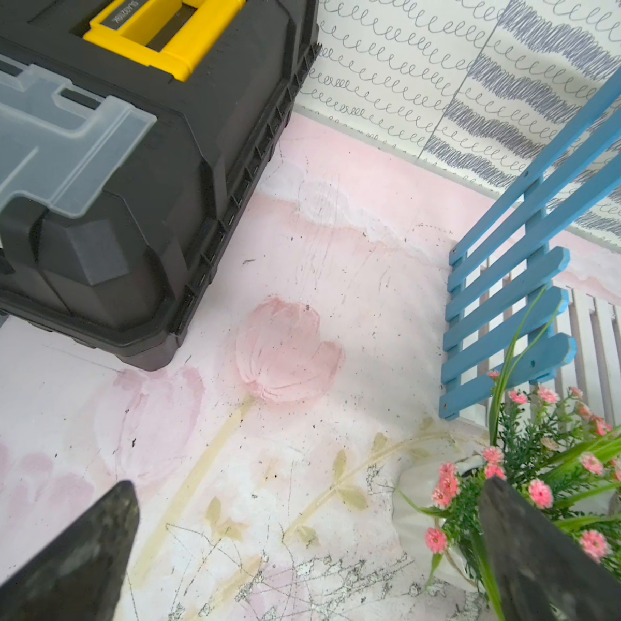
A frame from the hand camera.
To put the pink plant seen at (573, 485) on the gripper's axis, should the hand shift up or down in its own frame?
down
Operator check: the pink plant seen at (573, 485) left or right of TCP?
right
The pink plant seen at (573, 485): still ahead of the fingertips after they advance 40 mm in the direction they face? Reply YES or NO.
YES
